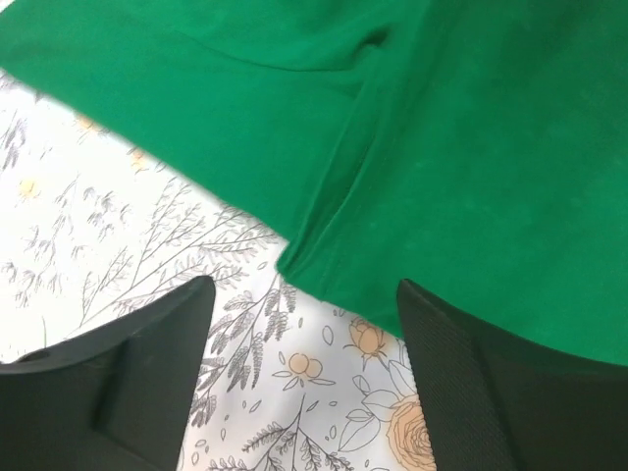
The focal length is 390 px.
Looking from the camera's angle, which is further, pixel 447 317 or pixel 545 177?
pixel 545 177

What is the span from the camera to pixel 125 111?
0.221 metres

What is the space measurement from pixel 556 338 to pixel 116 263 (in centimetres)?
22.6

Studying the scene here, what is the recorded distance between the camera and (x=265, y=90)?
203 millimetres

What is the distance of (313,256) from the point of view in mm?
190

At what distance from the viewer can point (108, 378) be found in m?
0.073

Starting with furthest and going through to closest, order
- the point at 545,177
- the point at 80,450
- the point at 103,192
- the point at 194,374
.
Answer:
the point at 103,192 > the point at 545,177 > the point at 194,374 > the point at 80,450

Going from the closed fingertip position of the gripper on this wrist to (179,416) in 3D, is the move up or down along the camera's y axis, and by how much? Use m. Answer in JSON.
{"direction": "down", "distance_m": 0.034}

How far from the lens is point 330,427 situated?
19.4 cm

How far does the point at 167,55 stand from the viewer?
216 millimetres

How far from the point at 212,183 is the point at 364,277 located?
0.096 metres

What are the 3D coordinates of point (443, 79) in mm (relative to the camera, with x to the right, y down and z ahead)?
(62, -71, 172)

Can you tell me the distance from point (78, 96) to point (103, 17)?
1.94 inches

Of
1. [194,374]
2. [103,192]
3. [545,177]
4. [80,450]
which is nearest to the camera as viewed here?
[80,450]

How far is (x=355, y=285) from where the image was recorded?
0.186 m

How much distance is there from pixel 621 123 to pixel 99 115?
26.6cm

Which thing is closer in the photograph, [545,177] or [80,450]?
[80,450]

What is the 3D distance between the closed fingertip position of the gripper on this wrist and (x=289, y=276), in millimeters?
49

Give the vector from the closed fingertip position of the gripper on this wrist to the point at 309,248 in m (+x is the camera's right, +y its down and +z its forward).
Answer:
(0.003, -0.013, 0.043)

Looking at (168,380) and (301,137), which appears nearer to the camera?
(168,380)

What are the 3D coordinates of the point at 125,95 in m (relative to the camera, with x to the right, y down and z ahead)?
(-0.105, -0.083, 0.220)

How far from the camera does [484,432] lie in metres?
0.076

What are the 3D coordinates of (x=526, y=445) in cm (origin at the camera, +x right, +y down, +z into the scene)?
(3.8, 3.5, 6.5)

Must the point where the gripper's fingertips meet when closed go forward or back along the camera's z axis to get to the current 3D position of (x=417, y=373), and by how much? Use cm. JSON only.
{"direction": "back", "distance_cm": 2.8}

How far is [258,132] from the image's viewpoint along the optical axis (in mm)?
203

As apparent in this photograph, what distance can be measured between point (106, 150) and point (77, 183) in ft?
0.090

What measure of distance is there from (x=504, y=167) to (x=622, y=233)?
5.2cm
